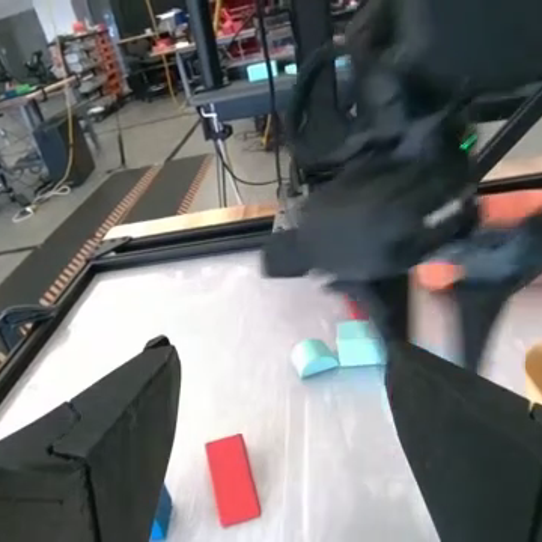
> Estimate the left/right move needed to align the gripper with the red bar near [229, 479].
Left 2 centimetres
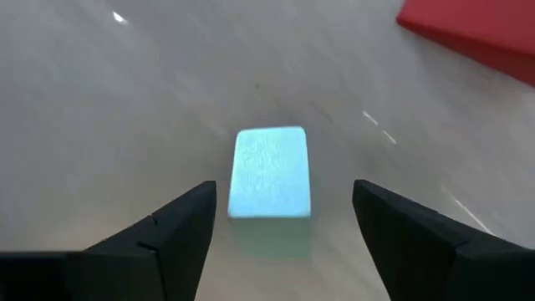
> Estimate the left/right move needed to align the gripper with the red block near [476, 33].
Right 6 centimetres
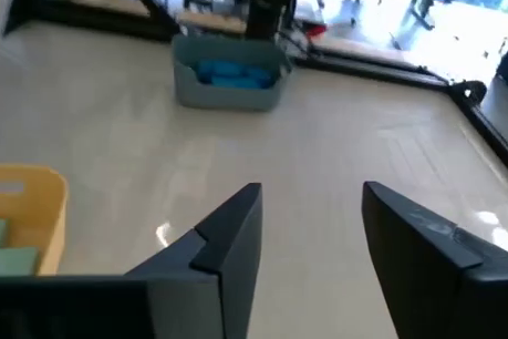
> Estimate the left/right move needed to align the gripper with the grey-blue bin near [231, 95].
Left 8 centimetres
